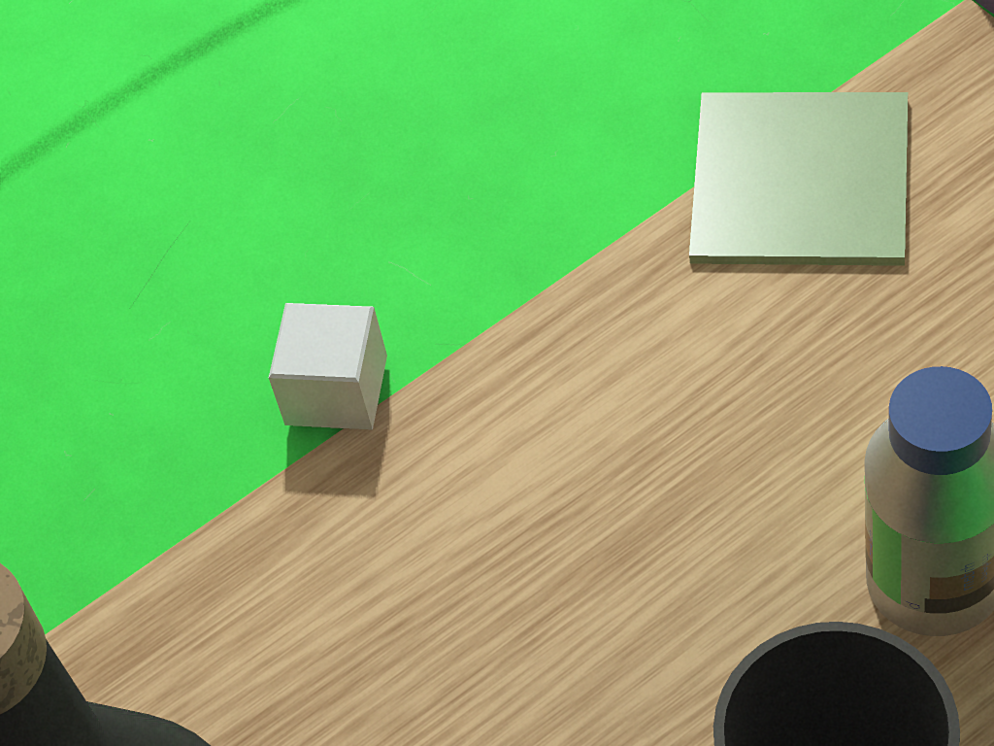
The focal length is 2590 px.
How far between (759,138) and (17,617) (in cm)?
48.8

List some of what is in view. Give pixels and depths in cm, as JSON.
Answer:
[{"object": "tile", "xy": [801, 179], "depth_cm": 93.3}, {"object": "block", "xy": [328, 365], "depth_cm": 87.9}]

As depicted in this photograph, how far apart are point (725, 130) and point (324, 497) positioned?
205mm

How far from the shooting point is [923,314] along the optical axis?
2.949ft

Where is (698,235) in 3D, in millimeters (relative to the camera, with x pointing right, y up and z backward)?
(72, 49, -924)

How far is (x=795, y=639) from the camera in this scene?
2.417 feet

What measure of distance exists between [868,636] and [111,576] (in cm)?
28.0

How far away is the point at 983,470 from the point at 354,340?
0.751 ft

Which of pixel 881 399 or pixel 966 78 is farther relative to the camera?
pixel 966 78

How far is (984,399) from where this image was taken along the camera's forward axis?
0.76m

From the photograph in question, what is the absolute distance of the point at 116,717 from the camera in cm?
58.9

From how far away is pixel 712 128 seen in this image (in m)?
0.95

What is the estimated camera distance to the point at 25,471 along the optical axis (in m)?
0.91

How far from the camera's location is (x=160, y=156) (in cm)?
98.7

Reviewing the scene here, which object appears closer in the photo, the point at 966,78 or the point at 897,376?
the point at 897,376

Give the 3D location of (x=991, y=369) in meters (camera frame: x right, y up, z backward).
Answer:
(0.169, 0.001, -0.882)

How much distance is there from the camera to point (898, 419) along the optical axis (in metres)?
0.76
